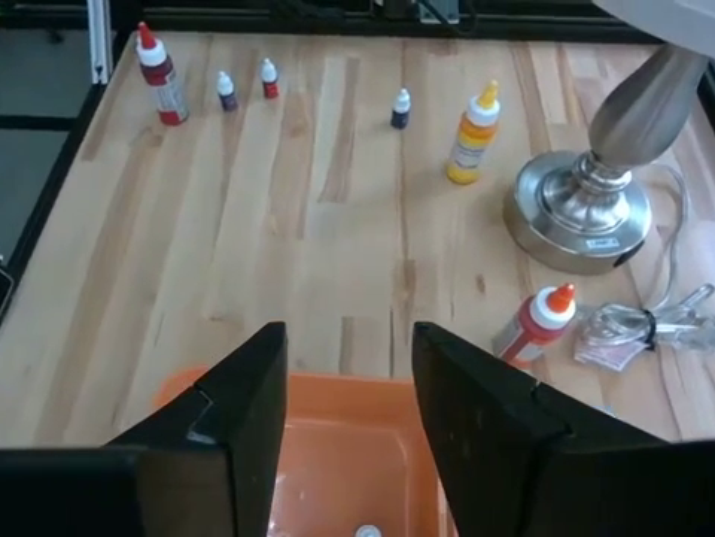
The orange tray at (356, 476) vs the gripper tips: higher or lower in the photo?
lower
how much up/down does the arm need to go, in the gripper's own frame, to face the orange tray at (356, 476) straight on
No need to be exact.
down 0.23 m
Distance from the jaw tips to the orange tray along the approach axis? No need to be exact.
0.20 m
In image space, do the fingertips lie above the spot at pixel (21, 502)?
yes
